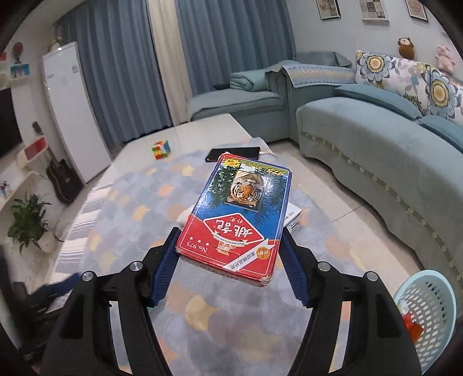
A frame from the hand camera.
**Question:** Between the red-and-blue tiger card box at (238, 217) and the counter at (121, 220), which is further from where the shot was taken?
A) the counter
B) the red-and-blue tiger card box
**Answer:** A) the counter

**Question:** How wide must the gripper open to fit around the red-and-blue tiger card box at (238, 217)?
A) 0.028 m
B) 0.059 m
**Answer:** B) 0.059 m

